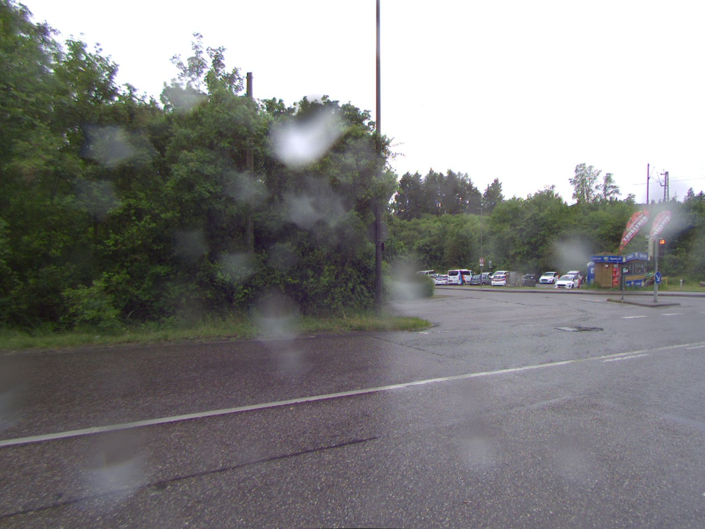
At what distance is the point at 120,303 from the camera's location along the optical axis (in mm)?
9095

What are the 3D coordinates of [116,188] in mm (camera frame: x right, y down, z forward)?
(-5915, -1840, 11018)

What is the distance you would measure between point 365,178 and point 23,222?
25.5 ft

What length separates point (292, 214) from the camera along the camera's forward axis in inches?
450

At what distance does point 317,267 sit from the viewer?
1130 cm

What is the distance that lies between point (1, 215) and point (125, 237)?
207 centimetres

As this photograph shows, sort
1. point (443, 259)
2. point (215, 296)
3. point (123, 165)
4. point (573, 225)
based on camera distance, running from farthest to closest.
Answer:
point (443, 259)
point (573, 225)
point (215, 296)
point (123, 165)

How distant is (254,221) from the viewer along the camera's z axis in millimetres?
11786

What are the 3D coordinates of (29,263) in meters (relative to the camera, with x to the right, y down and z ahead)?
(-6.71, -0.02, 9.16)

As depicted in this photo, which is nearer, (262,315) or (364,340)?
(262,315)

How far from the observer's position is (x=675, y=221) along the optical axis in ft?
174

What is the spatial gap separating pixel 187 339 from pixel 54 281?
330 cm

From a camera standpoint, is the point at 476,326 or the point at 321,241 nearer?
the point at 476,326

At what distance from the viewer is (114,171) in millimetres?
9666

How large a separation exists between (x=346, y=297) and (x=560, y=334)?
17.4 feet

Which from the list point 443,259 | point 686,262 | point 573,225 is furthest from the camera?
point 443,259

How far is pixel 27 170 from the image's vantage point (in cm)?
721

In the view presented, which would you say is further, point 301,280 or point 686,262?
point 686,262

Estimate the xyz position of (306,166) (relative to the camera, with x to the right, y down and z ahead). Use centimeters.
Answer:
(-102, -210, 975)

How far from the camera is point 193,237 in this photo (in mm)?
10314

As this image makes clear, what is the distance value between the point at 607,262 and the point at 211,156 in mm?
33924

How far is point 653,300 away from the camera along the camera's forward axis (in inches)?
800

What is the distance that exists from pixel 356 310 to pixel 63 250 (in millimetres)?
6764
